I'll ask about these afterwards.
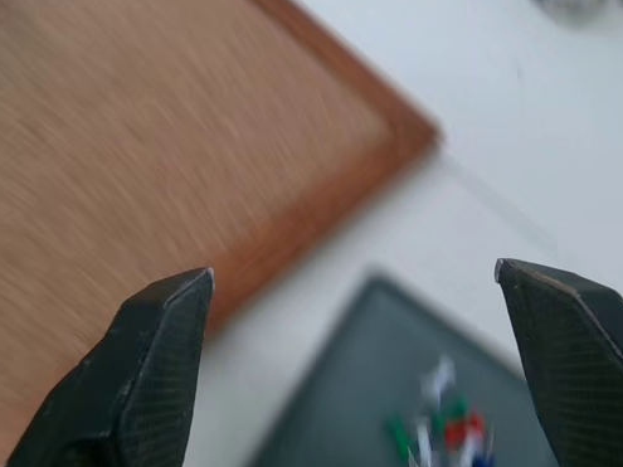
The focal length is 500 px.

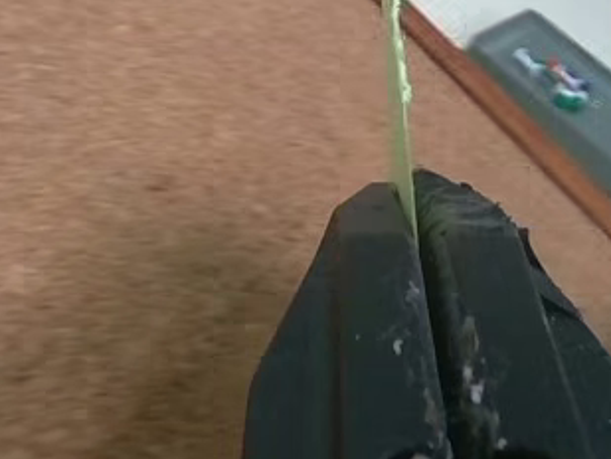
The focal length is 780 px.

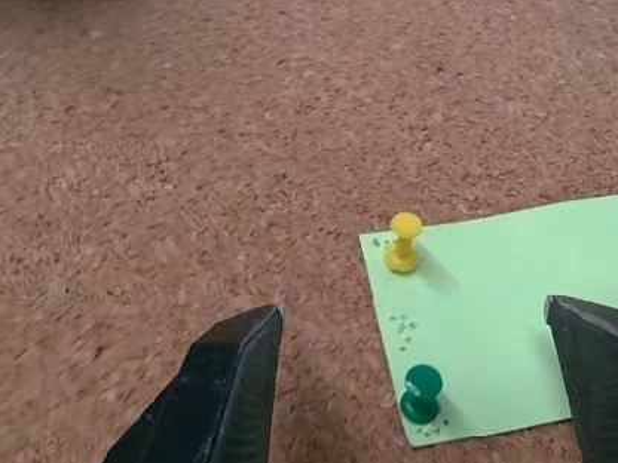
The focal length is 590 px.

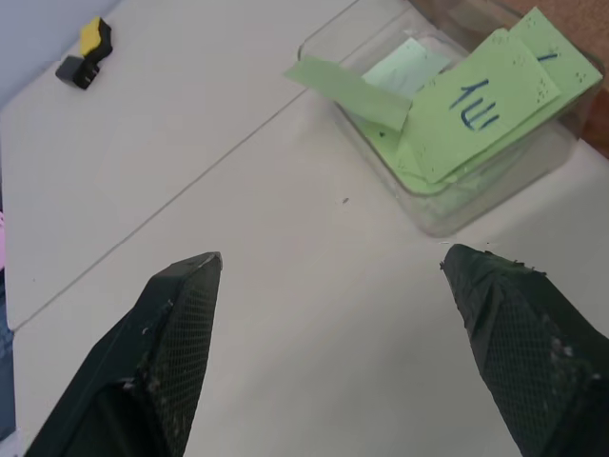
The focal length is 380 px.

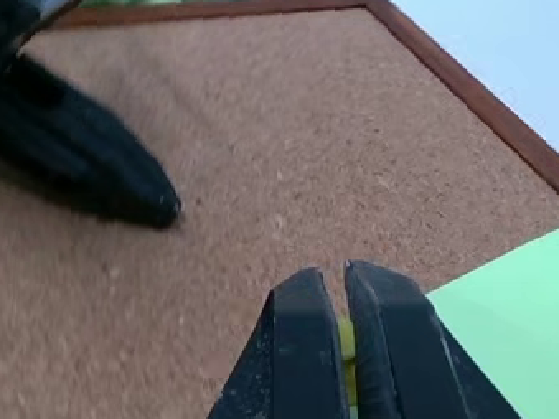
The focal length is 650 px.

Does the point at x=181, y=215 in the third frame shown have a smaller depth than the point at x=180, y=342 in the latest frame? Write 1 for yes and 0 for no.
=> 1
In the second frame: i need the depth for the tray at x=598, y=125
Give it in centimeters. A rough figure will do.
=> 34
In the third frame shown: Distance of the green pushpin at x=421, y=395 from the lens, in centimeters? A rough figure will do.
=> 10
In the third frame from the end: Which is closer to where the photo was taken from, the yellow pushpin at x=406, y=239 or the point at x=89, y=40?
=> yellow pushpin at x=406, y=239
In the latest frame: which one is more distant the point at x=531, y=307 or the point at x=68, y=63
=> point at x=68, y=63
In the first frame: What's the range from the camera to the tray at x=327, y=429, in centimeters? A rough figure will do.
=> 15
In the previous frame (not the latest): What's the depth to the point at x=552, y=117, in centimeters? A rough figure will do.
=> 17
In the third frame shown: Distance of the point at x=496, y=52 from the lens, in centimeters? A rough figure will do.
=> 18
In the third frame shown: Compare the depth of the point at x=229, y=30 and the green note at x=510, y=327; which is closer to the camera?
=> green note at x=510, y=327
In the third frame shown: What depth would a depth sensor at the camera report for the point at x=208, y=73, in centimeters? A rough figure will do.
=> 17
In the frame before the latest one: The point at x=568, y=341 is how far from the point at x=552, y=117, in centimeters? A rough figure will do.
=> 15
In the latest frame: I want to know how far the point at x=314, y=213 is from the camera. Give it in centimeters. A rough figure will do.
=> 23
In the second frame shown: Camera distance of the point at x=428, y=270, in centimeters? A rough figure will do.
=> 7
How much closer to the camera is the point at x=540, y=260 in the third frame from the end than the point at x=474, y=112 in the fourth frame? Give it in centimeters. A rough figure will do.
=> 6
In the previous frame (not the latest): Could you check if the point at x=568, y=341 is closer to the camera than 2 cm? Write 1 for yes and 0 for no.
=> 0
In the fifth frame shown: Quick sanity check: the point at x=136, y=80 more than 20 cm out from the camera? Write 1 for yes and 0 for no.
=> 1
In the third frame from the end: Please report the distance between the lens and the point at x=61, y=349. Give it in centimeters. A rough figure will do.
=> 12
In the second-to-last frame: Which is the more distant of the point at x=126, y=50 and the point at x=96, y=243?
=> point at x=126, y=50
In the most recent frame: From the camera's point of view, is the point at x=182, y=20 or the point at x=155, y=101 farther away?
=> point at x=182, y=20
